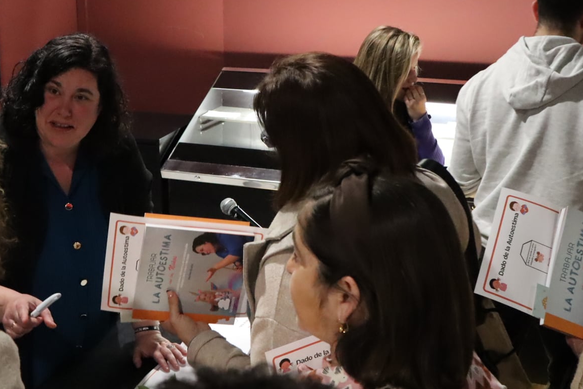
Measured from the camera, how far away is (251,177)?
3.28 m

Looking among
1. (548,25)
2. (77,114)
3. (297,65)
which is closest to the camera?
(297,65)

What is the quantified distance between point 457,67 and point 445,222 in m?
2.93

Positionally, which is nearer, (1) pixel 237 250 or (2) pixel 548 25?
(1) pixel 237 250

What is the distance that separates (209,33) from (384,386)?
3311 mm

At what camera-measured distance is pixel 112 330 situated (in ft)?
7.35

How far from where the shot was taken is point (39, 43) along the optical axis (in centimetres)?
396

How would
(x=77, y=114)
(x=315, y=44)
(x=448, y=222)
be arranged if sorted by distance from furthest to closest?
(x=315, y=44)
(x=77, y=114)
(x=448, y=222)

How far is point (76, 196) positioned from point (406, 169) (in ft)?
3.09

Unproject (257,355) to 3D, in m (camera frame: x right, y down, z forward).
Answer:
(-0.07, 0.31, 1.52)

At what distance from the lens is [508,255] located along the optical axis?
1757 millimetres

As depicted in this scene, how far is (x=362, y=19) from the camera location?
4.02 m

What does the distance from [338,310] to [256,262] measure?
460 millimetres

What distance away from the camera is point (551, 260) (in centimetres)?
173

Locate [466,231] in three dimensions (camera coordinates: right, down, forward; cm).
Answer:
(41, 9, 185)

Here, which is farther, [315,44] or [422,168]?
[315,44]

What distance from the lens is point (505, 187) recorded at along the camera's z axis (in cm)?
272

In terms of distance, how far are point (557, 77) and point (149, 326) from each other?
149 centimetres

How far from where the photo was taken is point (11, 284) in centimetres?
209

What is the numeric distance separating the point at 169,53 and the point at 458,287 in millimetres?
3325

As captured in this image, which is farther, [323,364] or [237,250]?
[237,250]

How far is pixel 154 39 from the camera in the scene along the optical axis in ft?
13.9

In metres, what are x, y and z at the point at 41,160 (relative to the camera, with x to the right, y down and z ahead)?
(-0.68, -0.09, 2.10)
